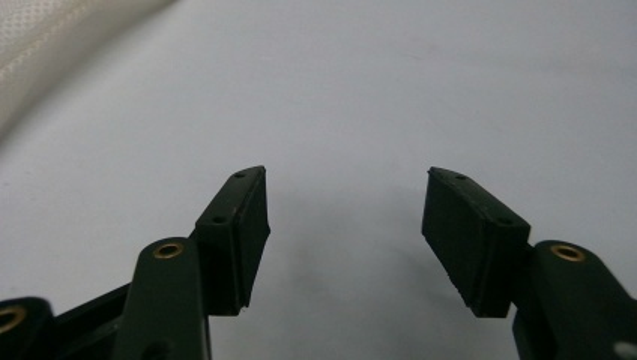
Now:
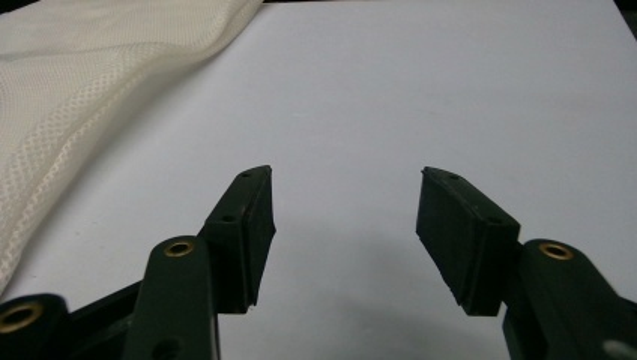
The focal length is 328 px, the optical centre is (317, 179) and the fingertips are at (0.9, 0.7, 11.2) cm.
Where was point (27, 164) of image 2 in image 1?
out of view
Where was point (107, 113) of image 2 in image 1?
[43, 49]
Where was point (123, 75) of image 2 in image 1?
[62, 4]
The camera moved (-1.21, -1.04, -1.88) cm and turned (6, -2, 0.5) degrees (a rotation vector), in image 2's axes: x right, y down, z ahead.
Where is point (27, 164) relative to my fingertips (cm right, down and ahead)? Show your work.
Match in image 1: out of view, so can't triangulate
Estimated depth: about 19.6 cm
Right of the camera: about -17.5 cm
Down from the camera: about -0.9 cm
Offset = (right, down, depth) - fingertips = (-17.5, -0.9, 19.6) - (0.9, 0.7, 11.2) = (-18.4, -1.6, 8.4) cm
Would the fingertips close on that exact spot? no
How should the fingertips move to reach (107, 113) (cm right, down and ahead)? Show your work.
Match in image 1: (43, 49)
Lens distortion: small
Corrected for the turn = (43, 49) rotated by (-6, 2, -0.5) degrees = (70, 92)
Shift in x = 70 - 107 = -37 px
Pixels from centre = 70 - 317 = -247 px
Depth = (focal length * move right - pixels from centre * move ahead) / shift = (328 * (-1.21) - (-247) * (-1.88)) / (-37) = (-396.88 - 464.36) / (-37) = -861.24 / (-37) = 23.3 cm
Right of the camera: about -15.1 cm
Down from the camera: about -4.8 cm
Offset = (right, down, depth) - fingertips = (-15.1, -4.8, 23.3) - (0.9, 0.7, 11.2) = (-16.0, -5.5, 12.1) cm
Would the fingertips close on that exact spot? no
